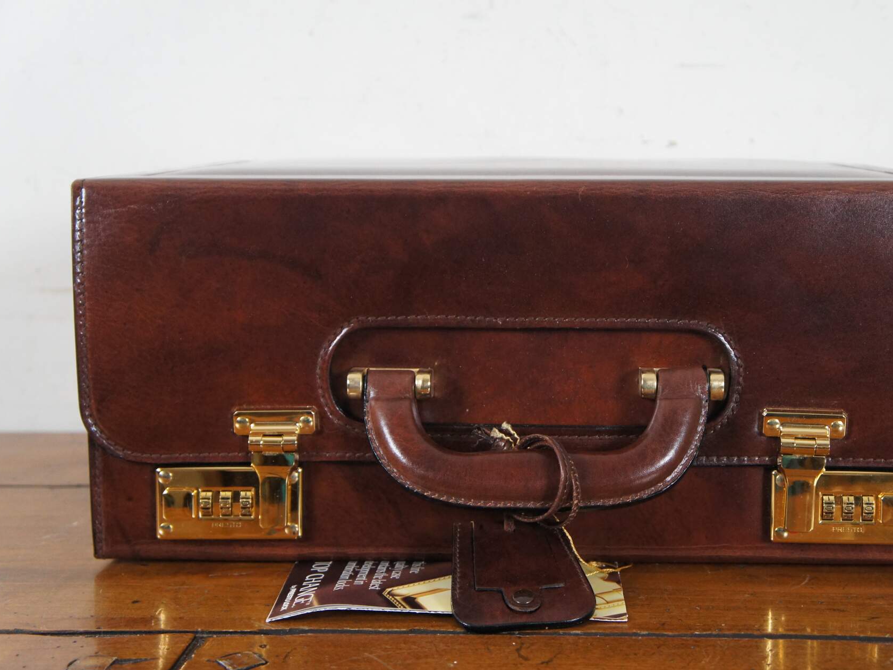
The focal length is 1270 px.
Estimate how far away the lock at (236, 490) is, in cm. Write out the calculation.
Opposite edges: (155, 477), (302, 476)
Actual size ≈ 7.4 cm
Apparent size = √((302 - 155)² + (477 - 476)²) = 147 px
Distance = focal length × actual size / apparent size = 1270 × 7.4 / 147 = 63.9 cm
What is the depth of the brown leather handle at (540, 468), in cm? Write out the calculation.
Opposite edges: (367, 438), (702, 438)
Actual size ≈ 16.4 cm
Apparent size = 702 - 367 = 335 px
Distance = focal length × actual size / apparent size = 1270 × 16.4 / 335 = 62.2 cm
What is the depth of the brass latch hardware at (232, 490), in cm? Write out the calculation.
Opposite edges: (155, 474), (302, 474)
Actual size ≈ 7.4 cm
Apparent size = 302 - 155 = 147 px
Distance = focal length × actual size / apparent size = 1270 × 7.4 / 147 = 63.9 cm
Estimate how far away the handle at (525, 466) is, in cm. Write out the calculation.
Opposite edges: (367, 438), (702, 438)
Actual size ≈ 16.4 cm
Apparent size = 702 - 367 = 335 px
Distance = focal length × actual size / apparent size = 1270 × 16.4 / 335 = 62.2 cm
